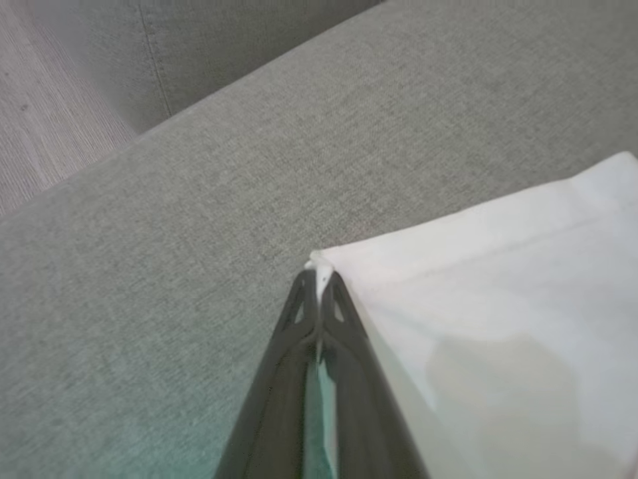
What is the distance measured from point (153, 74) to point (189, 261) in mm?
194

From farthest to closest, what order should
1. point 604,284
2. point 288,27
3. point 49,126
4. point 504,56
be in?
point 49,126, point 288,27, point 504,56, point 604,284

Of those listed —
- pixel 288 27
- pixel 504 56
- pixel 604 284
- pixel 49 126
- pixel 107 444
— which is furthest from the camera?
pixel 49 126

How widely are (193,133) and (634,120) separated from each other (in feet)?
0.551

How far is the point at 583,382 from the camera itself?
0.316 feet

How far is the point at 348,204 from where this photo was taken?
0.358 feet

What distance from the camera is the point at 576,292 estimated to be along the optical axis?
10.6 centimetres

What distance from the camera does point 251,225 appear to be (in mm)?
107

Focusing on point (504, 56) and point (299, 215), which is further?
point (504, 56)

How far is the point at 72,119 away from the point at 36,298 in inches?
21.26

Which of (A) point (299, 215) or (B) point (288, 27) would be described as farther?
(B) point (288, 27)

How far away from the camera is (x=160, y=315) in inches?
3.84

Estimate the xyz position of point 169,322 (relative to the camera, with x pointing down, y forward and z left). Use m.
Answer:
(0.025, 0.097, 0.045)

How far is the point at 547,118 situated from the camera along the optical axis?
4.74 inches

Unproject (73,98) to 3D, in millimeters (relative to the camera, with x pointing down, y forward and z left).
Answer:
(-224, 507, 390)

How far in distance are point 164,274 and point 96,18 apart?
0.212m

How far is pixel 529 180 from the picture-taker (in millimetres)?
113

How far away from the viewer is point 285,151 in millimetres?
117

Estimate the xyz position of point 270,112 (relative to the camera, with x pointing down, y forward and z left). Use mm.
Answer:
(-48, 124, 18)

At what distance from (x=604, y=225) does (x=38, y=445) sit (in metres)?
0.195

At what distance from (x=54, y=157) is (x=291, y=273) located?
1.856 feet

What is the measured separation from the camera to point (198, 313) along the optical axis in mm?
98
